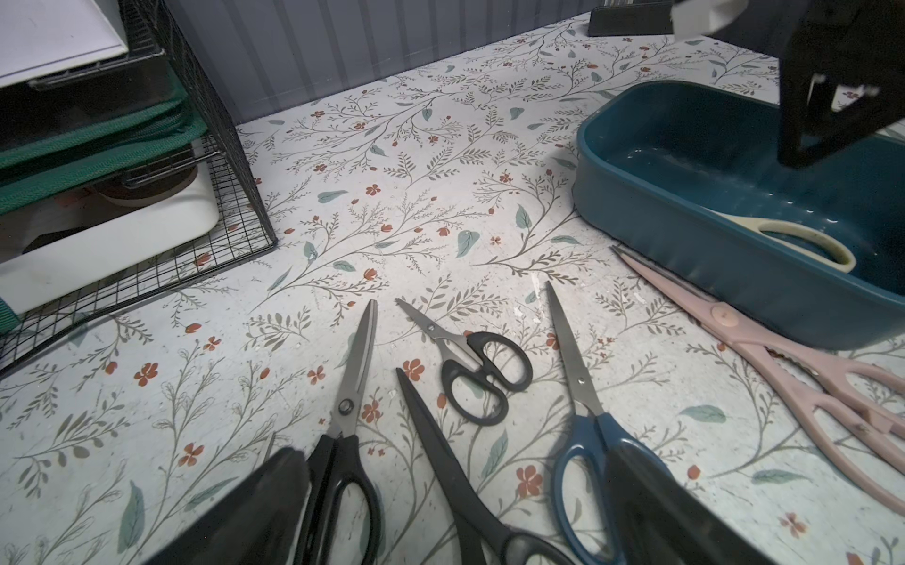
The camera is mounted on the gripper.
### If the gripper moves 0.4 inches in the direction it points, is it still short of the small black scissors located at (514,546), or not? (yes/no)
yes

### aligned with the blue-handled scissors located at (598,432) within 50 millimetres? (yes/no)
no

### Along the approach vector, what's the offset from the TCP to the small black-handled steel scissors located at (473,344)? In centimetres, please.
12.2

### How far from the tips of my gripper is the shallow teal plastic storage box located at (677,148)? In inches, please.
14.7

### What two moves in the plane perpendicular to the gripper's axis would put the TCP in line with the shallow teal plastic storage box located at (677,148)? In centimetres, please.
23.3 to the right and 5.6 up

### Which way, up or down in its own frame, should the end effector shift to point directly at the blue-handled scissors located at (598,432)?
down

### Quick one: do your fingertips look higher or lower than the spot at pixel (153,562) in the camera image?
higher

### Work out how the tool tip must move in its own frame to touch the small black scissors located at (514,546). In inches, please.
1.2 to the right, 3.7 down and 0.9 forward

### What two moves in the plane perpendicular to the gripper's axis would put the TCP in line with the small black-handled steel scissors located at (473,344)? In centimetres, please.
1.5 to the right and 5.3 down

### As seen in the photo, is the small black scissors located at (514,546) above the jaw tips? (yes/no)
no

